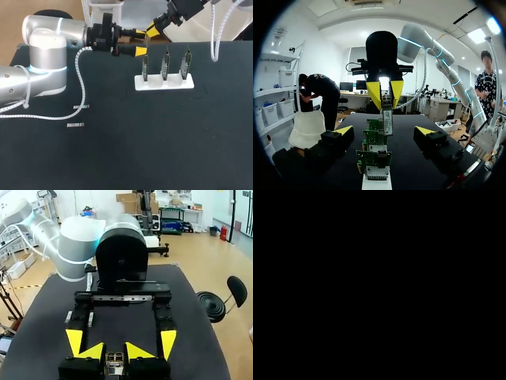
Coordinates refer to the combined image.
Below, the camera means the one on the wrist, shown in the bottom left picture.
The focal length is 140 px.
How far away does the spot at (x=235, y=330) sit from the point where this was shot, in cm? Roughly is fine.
Looks like 109 cm.

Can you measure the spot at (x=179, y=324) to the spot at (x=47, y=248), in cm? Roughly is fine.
Somewhere around 46 cm.

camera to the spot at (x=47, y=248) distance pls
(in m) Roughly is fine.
I'd estimate 0.37 m.

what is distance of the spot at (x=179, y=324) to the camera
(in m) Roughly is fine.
Looks like 0.40 m.

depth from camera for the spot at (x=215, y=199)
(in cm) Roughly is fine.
Its depth is about 317 cm.

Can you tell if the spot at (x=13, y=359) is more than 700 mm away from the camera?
nope

